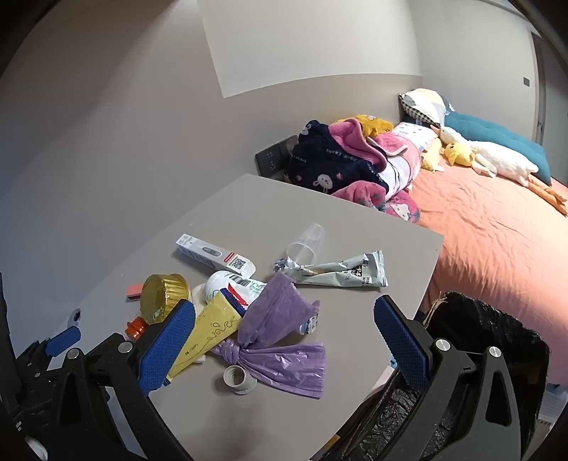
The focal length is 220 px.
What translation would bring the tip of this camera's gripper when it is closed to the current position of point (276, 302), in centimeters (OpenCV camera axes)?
(-0.8, 2.1, 6.2)

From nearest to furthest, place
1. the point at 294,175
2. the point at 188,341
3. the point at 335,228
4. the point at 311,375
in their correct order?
the point at 311,375
the point at 188,341
the point at 335,228
the point at 294,175

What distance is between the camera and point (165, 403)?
0.579 feet

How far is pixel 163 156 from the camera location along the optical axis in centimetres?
38.6

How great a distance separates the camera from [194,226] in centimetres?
43.2

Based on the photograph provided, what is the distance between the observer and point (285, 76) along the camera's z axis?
1.692 ft

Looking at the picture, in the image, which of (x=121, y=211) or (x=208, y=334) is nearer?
(x=208, y=334)

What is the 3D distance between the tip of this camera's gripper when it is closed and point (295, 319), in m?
0.067

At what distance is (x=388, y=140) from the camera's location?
0.674m

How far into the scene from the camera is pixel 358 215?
35.5cm

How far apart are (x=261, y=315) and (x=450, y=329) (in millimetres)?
380

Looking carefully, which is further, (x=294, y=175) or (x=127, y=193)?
(x=294, y=175)

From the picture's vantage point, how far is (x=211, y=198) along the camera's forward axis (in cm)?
50.9

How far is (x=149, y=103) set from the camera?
12.22 inches

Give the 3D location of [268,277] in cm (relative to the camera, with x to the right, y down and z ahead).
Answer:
(-2.2, 5.3, 29.8)

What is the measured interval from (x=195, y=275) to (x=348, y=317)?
23.9 centimetres

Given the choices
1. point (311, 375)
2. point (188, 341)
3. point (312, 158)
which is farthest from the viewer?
point (312, 158)

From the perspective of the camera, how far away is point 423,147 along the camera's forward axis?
96.2 centimetres

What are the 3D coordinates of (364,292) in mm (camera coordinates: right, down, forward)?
(98, 65, 250)

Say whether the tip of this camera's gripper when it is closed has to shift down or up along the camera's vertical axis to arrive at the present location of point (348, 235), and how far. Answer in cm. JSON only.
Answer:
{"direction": "up", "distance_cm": 4.2}

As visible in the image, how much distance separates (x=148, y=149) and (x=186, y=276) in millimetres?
272

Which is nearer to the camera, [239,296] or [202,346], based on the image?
[202,346]

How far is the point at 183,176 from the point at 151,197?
88 millimetres

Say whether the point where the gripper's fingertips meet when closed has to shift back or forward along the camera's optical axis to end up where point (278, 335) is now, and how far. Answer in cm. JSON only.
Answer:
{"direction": "forward", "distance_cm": 6.5}

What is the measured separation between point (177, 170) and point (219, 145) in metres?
0.120

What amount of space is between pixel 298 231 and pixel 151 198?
0.324 metres

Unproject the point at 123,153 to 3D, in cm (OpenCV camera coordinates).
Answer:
(-31.7, -16.9, 31.8)
